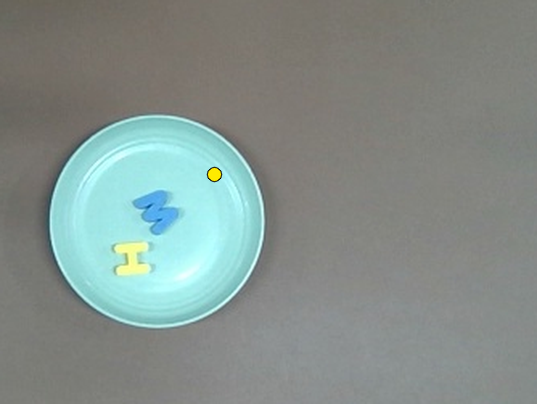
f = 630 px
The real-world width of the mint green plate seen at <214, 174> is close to 20.2 cm.
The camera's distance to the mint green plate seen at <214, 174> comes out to 60.9 cm.
